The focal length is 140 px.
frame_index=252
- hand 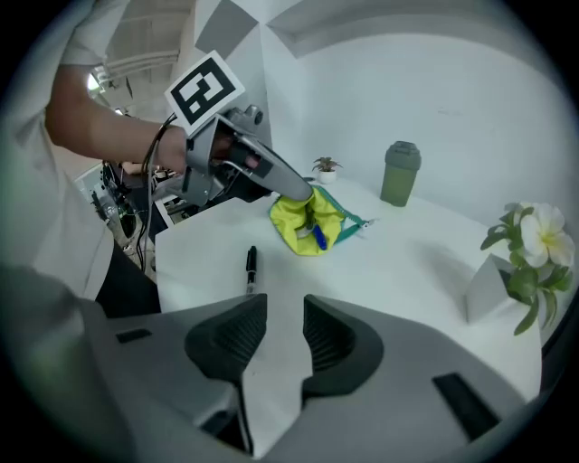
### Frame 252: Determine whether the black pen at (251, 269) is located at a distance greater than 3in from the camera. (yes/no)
Yes

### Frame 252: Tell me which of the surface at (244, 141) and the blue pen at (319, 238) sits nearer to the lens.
The surface at (244, 141)

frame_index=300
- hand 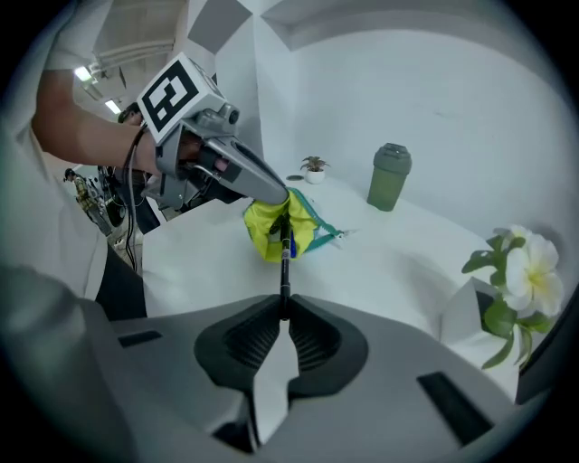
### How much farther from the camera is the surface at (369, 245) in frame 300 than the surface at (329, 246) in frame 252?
1.2in

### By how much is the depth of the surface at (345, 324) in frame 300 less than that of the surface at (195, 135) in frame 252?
1.5in

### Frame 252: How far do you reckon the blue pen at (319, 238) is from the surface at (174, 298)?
8.5in

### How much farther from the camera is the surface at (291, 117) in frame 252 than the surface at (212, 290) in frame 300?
14.2in

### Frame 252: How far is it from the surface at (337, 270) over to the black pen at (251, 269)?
4.4in

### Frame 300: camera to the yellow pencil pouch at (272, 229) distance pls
7.2in

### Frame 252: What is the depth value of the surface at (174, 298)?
5.4in

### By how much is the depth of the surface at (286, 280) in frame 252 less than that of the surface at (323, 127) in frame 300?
12.8in

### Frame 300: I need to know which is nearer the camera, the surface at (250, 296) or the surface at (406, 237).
The surface at (250, 296)

